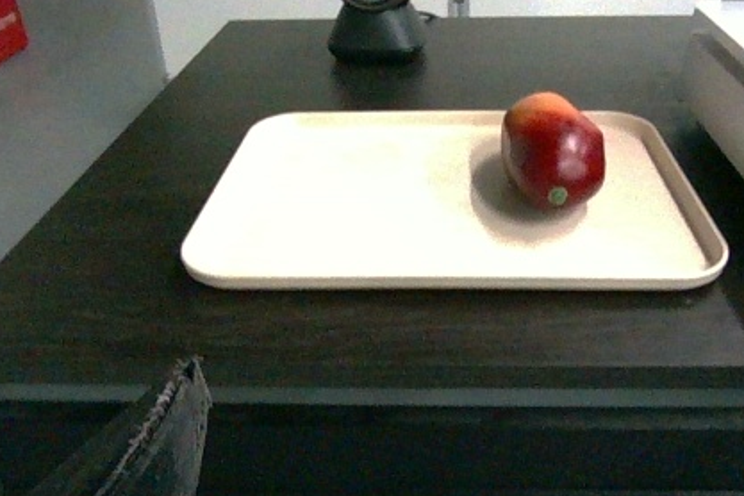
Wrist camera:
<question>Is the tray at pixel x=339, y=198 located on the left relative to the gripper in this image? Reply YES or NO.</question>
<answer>YES.</answer>
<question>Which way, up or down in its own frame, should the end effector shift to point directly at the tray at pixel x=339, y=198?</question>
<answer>Shift down.</answer>
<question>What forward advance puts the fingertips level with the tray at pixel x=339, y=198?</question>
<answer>That'd be 34.0 centimetres.</answer>
